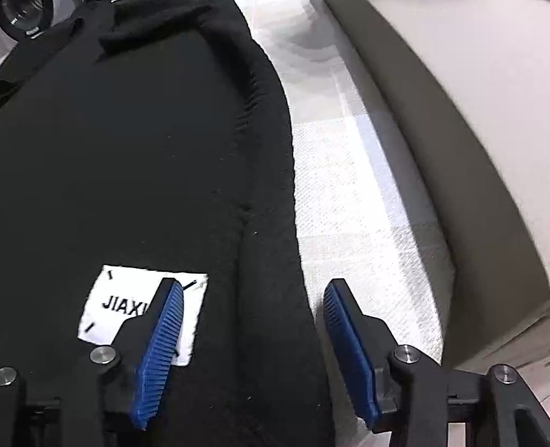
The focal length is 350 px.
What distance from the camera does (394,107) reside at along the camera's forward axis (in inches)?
7.76

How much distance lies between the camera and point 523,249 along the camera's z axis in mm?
88

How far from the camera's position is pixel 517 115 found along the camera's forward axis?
0.111 meters

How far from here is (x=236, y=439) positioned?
0.353 ft

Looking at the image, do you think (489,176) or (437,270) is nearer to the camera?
(489,176)

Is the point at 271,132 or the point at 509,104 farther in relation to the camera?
the point at 271,132

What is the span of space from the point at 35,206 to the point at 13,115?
20.6 centimetres

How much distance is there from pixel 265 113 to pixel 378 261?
108mm

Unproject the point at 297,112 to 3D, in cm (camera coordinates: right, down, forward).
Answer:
(1.5, -7.1, 21.5)

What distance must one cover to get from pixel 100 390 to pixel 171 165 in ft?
0.507

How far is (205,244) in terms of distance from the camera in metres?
0.162

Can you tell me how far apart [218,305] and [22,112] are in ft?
1.136

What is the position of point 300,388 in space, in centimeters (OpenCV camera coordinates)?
(1.0, 5.8, 11.2)

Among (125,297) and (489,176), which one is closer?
(489,176)

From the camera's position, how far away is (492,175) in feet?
0.336

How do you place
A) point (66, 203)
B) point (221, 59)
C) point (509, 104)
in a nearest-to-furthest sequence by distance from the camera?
point (509, 104) → point (66, 203) → point (221, 59)

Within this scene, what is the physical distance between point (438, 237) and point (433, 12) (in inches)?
5.54

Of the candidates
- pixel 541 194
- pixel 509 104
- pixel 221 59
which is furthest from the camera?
pixel 221 59

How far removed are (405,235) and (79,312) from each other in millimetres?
160

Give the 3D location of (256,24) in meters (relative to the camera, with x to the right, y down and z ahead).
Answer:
(-0.015, -0.199, 0.311)

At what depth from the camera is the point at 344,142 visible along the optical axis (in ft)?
0.632

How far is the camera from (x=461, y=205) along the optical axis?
13.1 centimetres

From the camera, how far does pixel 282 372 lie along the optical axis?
115mm
